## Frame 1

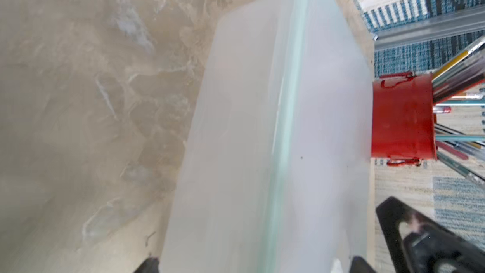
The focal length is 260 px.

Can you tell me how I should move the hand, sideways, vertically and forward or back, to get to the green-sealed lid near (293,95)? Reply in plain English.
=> 16 mm right, 45 mm up and 46 mm forward in the hand's frame.
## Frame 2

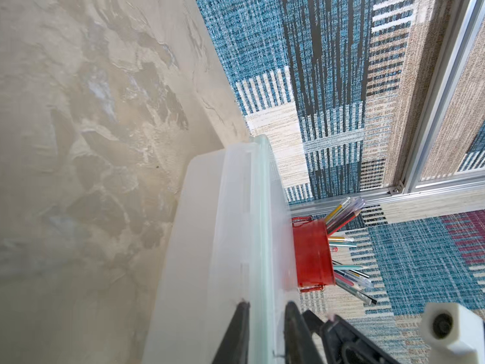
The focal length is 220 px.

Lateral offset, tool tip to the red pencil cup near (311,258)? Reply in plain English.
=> Around 58 mm right.
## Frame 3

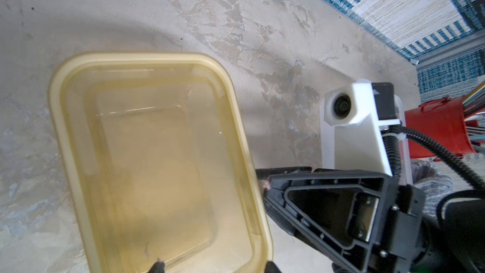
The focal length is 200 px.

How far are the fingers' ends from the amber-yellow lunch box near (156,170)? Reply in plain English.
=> 113 mm from the fingertips.
